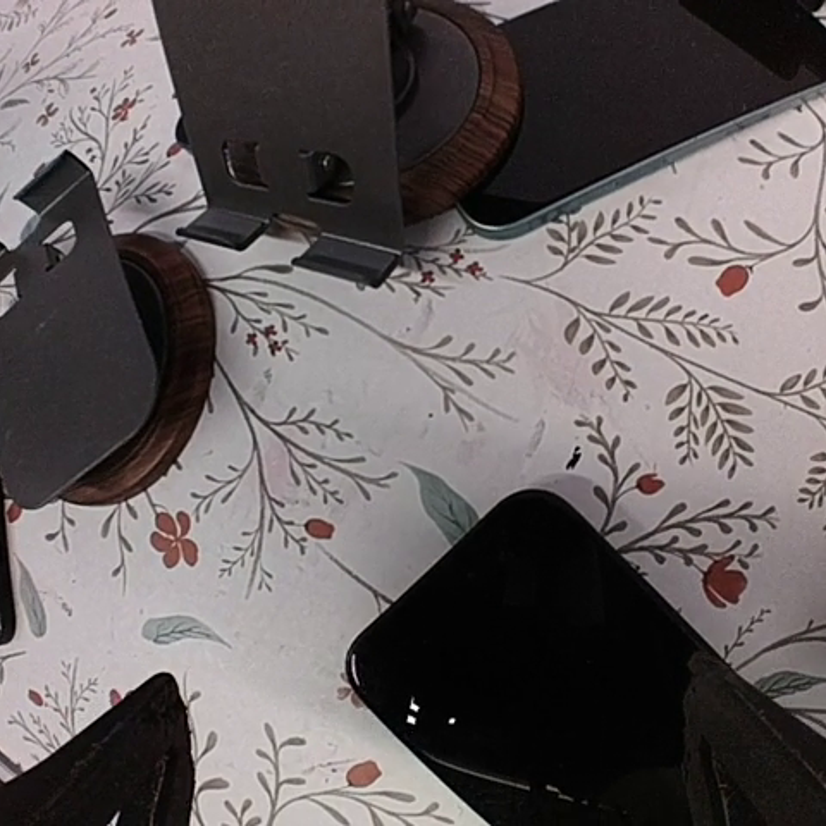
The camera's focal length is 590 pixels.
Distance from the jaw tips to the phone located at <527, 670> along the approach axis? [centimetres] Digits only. 2.7
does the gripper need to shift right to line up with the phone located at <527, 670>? Yes.
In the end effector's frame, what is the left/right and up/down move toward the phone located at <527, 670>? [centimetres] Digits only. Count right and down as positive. [2.2, 2.3]
